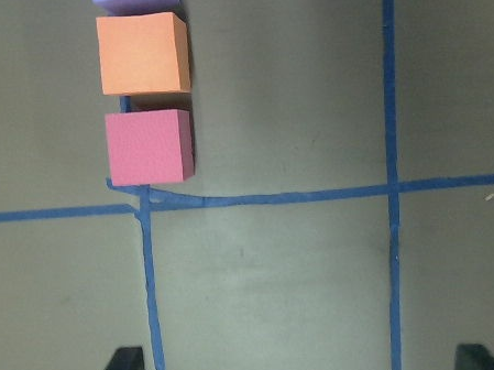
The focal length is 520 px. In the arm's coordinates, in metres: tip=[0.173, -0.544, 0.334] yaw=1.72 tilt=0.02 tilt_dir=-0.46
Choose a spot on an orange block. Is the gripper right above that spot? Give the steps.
Orange block: at (142, 46)
Where the gripper would land: (286, 190)
Gap right in the picture ≈ -0.117 m
Gap up in the picture ≈ 0.126 m
Picture right, in the arm's axes = (cos(yaw), sin(yaw)) = (cos(1.72), sin(1.72)) = (-0.149, 0.989)
Picture up, in the arm's axes = (-sin(yaw), cos(yaw)) = (-0.989, -0.149)
Move = gap right * picture right + gap up * picture up = -0.117 * (-0.149, 0.989) + 0.126 * (-0.989, -0.149) = (-0.107, -0.134) m
New position = tip + move = (0.173, -0.544) + (-0.107, -0.134) = (0.066, -0.678) m
Length of the move = sqrt((-0.107)^2 + (-0.134)^2) = 0.171 m
Lined up (within 0.02 m)? 0.171 >= 0.02, so no
